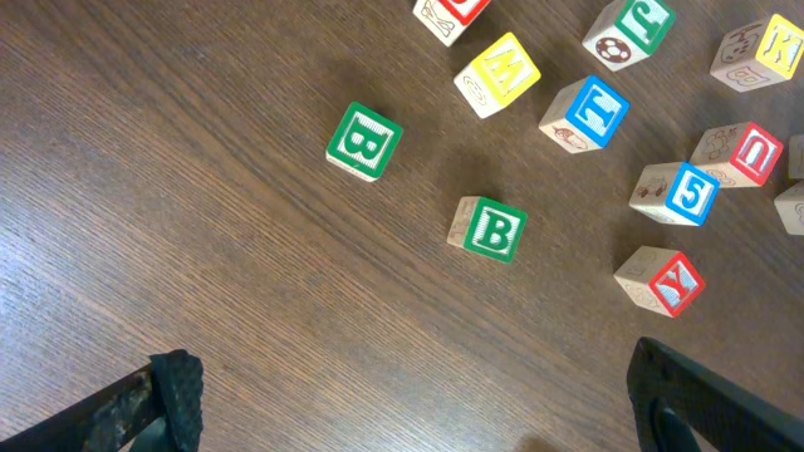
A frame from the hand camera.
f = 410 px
Considering only width, is the block @ (500, 74) too wide to pass between fingers opened to 2 centimeters? -> Yes.
Move the blue-lettered cube @ (587, 111), not the camera: which way, horizontally, gets it centred in the image? -> Left.
If the gripper fingers can only open to 3 centimeters, is the blue-lettered cube @ (587, 111) too wide to fit between them? -> Yes.
Camera directions only: what left/right, up/down and forward/back move takes the block @ (500, 74) to the blue-lettered cube @ (587, 111)? A rough figure will do. -> Right 5 centimeters, then down 2 centimeters, then forward 1 centimeter.
